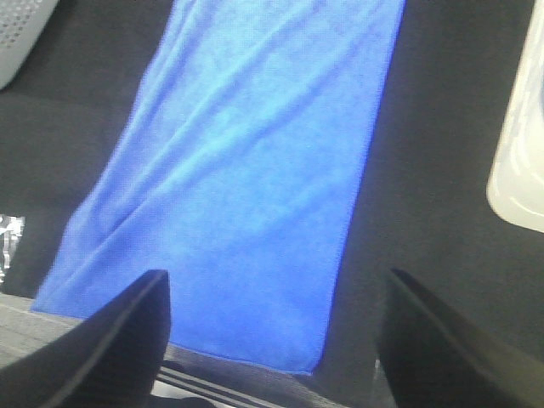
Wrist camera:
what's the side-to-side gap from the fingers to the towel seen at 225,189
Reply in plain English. Compared with the fingertips, the towel seen at 225,189 sits off to the side by 46 millimeters to the left.
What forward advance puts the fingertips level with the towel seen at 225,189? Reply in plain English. Counting only the direction the gripper points, the towel seen at 225,189 is ahead of the jaw tips by 350 millimeters.
